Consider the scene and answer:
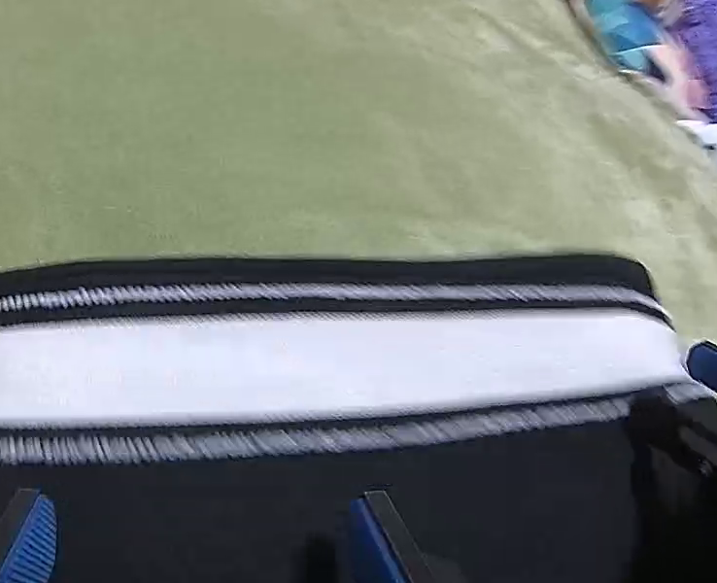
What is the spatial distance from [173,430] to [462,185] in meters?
0.29

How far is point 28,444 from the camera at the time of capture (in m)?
0.12

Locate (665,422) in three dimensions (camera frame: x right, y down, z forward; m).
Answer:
(0.113, 0.042, 0.191)

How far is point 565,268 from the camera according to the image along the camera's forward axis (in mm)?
209

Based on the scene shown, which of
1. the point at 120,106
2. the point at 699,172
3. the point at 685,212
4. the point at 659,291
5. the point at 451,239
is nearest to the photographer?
the point at 120,106

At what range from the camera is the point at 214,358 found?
5.78 inches

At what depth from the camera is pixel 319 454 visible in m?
0.15

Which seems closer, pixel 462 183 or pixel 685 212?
pixel 462 183

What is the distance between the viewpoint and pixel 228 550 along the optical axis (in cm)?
12.3

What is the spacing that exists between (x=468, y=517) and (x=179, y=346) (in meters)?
0.09

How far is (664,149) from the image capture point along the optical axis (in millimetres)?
740

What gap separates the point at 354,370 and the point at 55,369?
0.08 m

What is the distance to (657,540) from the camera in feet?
0.57

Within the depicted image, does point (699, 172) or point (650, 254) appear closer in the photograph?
point (650, 254)

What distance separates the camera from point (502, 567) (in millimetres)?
149

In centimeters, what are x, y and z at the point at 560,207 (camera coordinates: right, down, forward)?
(15.4, -6.4, 43.0)

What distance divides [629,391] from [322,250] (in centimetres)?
14.6

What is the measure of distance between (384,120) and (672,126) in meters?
0.75

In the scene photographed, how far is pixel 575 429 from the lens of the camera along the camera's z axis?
18.3 cm

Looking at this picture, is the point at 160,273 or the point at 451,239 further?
the point at 451,239

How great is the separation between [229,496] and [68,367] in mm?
50

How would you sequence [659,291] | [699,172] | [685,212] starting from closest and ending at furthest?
[659,291], [685,212], [699,172]

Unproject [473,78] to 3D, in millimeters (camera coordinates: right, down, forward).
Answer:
(114, -196, 527)
